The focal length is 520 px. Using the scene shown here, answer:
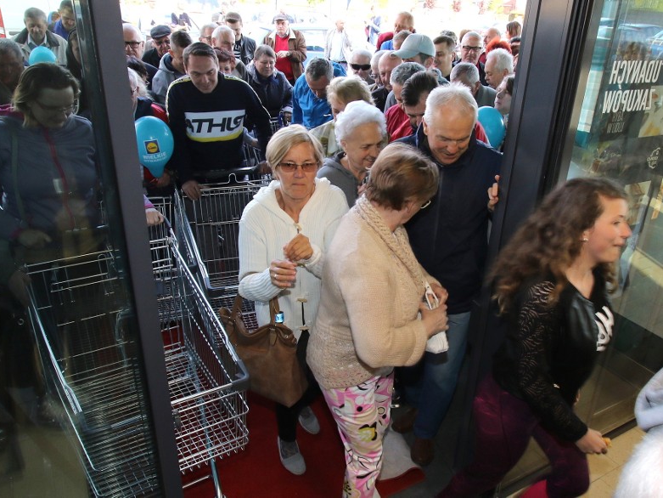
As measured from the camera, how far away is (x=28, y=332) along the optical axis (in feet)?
4.28

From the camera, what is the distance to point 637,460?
3.18ft

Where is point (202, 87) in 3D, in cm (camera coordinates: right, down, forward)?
(-89, -111, 358)

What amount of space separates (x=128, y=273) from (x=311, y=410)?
2036 mm

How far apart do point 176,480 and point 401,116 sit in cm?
273

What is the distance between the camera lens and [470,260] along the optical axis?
240 cm

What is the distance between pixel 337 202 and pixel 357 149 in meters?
0.38

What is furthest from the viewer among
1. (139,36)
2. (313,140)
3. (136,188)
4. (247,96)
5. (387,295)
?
(139,36)

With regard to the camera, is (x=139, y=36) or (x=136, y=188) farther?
(x=139, y=36)

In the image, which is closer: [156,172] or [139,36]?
[156,172]

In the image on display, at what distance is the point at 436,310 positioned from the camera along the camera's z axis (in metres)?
1.94

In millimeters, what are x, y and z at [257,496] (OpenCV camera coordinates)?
(-361, 1207, 2531)

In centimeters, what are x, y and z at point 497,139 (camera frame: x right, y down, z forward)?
(109, -72, 341)

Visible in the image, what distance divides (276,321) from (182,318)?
0.67 meters

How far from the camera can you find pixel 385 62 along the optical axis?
4.66 meters

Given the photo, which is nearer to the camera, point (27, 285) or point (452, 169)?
point (27, 285)

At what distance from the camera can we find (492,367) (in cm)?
195

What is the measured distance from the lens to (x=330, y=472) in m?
2.69

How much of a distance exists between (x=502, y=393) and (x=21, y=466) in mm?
1546

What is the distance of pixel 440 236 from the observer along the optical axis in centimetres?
238

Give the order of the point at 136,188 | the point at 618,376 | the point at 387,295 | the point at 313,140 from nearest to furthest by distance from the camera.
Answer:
the point at 136,188, the point at 387,295, the point at 313,140, the point at 618,376

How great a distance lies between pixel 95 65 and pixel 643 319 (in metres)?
3.08

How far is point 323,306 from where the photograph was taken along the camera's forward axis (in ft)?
6.43
